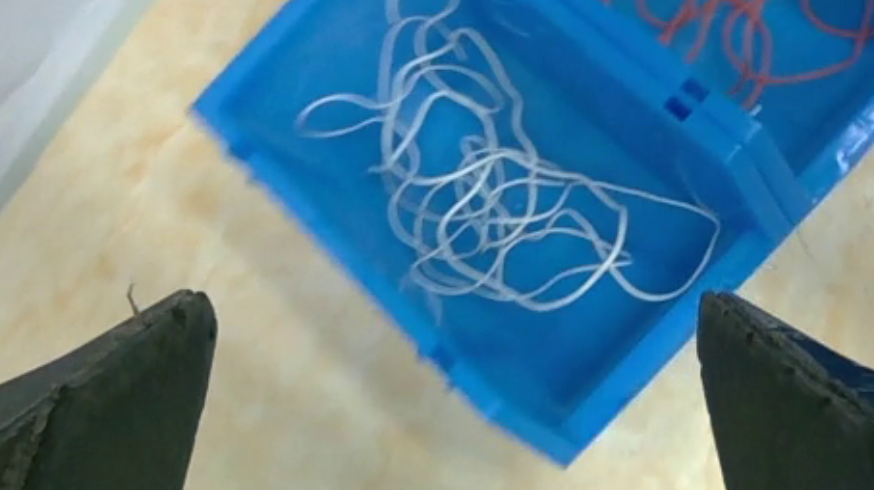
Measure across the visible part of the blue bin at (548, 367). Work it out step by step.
True span ≈ 14.7 cm
Edges: (371, 293), (608, 42)
Span in pixels = √((608 − 371)² + (293 − 42)²) = 345 px
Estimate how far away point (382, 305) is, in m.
0.36
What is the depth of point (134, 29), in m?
0.55
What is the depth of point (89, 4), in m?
0.56
